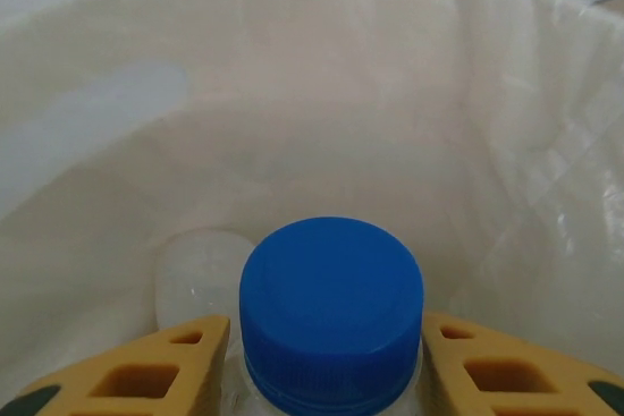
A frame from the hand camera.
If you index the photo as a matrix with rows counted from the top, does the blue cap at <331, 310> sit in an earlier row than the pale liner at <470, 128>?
No.
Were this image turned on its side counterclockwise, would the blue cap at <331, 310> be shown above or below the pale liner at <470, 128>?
Below.
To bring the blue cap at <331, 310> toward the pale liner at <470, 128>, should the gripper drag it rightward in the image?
Yes.
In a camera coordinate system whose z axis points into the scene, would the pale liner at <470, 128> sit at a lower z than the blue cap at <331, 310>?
No.
